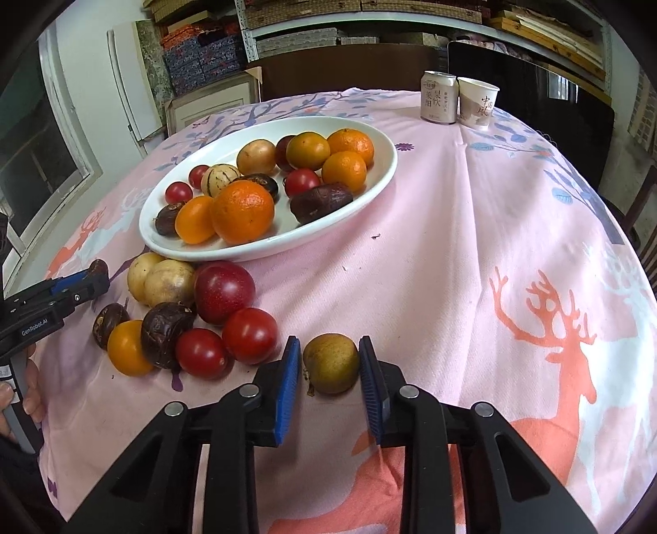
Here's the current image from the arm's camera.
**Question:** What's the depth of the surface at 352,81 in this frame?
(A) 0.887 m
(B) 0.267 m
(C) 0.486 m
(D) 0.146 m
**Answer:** A

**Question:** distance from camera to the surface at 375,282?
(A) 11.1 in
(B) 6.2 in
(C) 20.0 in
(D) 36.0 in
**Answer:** B

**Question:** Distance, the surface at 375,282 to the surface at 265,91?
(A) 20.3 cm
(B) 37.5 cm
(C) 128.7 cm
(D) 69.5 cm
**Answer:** C

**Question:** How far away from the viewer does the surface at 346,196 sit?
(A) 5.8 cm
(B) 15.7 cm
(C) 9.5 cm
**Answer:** B

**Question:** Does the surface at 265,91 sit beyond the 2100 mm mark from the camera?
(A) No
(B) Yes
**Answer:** A

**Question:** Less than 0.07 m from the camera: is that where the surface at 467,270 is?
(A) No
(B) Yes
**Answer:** A

